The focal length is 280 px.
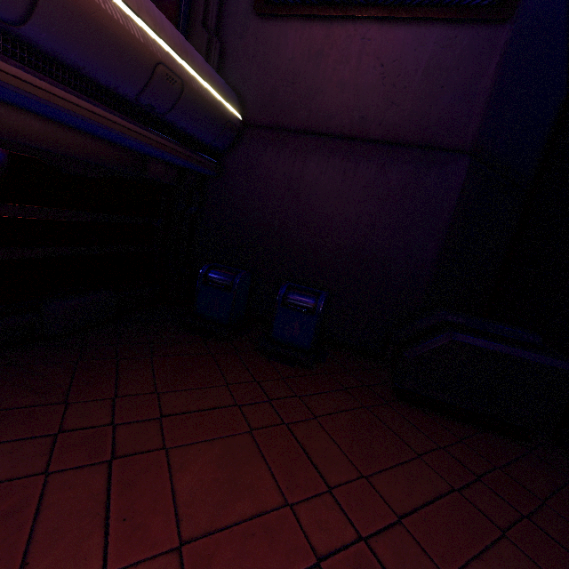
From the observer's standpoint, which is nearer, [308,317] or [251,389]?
[251,389]

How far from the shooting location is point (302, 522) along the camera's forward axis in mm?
2303

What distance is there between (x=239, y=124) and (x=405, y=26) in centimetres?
336

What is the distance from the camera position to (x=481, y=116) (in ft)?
15.7

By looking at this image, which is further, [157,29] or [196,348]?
[196,348]

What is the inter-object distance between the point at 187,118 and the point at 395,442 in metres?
5.57

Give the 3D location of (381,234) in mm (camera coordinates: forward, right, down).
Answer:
(5512, 1886, -973)

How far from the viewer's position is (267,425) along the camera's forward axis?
10.8ft

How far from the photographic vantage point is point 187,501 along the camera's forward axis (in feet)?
7.47

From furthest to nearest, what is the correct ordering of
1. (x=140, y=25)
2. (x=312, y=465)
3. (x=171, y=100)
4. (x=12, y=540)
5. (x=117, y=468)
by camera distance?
1. (x=171, y=100)
2. (x=140, y=25)
3. (x=312, y=465)
4. (x=117, y=468)
5. (x=12, y=540)

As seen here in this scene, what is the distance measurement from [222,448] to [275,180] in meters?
4.93

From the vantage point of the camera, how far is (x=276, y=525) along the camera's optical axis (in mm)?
2234

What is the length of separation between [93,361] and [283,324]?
2.89m

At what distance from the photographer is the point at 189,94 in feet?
14.1

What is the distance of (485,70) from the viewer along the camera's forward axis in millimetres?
4680

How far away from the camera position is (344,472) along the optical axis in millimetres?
2865

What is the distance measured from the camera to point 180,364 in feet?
13.6

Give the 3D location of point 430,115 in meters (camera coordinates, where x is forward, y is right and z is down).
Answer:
(4.99, 2.57, -2.97)

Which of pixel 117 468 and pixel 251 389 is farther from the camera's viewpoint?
pixel 251 389

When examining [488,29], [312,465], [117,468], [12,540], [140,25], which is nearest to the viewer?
[12,540]

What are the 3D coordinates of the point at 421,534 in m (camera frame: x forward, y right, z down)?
(2.40, 1.16, 2.11)

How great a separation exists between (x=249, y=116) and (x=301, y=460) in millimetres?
6122

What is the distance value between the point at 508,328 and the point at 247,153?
18.5 ft
